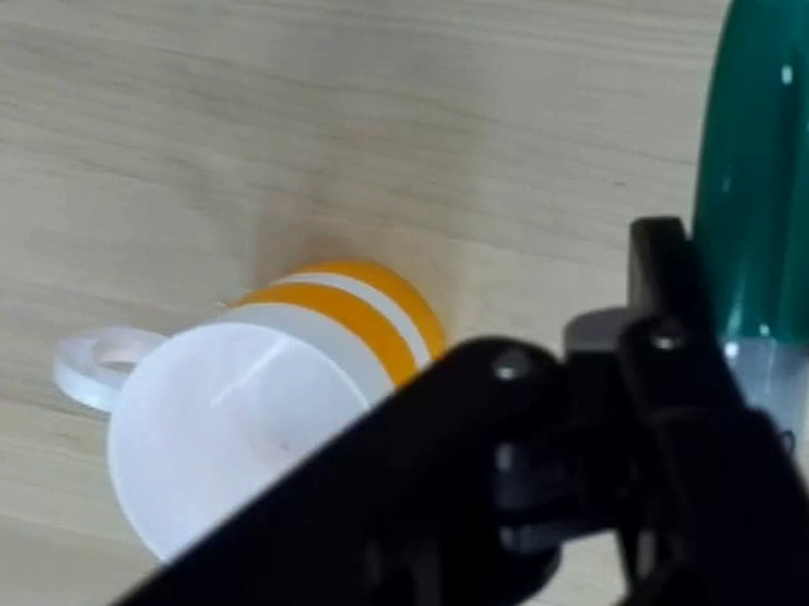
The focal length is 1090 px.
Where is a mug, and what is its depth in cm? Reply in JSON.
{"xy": [236, 419], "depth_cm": 27.6}
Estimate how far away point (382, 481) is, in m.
0.10
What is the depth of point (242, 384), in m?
0.27
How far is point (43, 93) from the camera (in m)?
0.35
